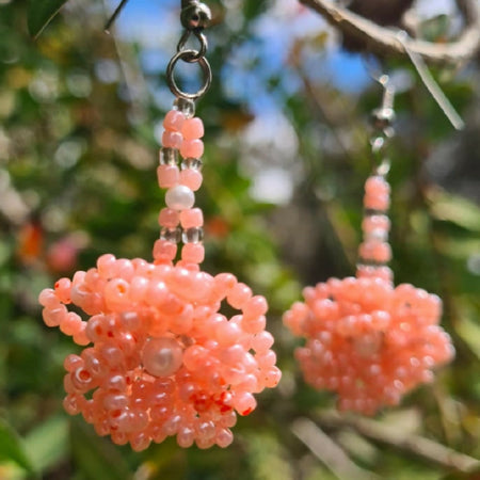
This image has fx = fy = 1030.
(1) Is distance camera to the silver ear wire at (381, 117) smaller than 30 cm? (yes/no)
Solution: yes
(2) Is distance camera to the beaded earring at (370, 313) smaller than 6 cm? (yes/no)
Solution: no
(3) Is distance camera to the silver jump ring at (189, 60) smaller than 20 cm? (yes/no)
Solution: yes
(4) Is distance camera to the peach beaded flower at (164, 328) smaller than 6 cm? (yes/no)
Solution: no
